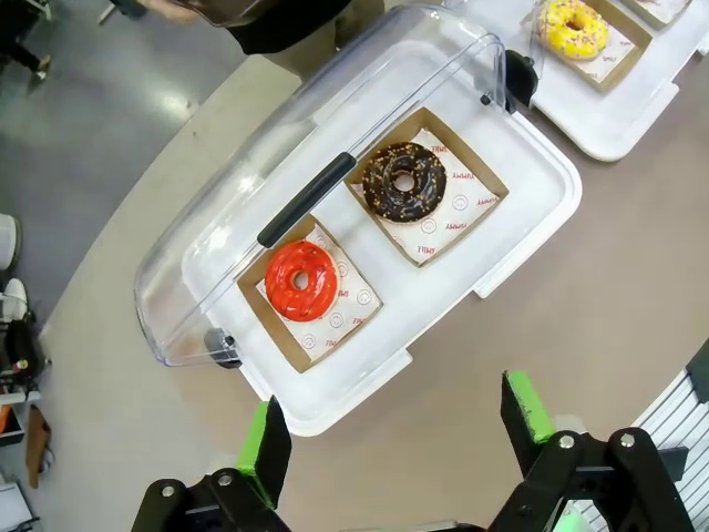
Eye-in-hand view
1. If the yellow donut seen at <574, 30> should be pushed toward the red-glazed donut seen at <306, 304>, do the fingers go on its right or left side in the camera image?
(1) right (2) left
(1)
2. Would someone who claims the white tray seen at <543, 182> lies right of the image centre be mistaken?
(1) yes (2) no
(2)
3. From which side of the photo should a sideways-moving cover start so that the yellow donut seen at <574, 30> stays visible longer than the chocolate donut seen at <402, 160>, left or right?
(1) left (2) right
(1)
